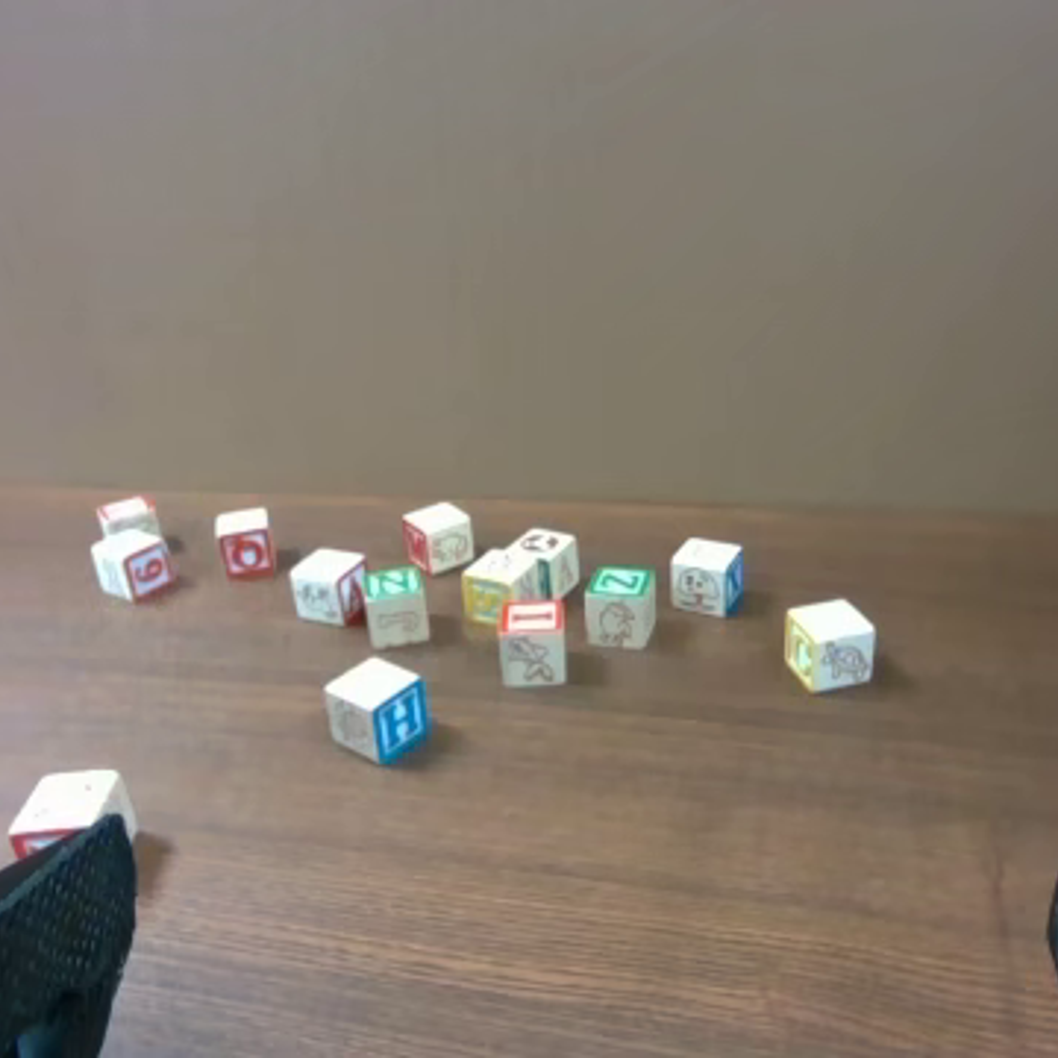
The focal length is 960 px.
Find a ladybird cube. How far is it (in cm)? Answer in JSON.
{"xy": [618, 598], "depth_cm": 47.4}
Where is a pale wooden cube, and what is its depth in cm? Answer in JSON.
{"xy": [77, 794], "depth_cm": 34.7}
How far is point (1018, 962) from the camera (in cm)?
30.3
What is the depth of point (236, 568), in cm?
57.2
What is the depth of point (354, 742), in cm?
41.2
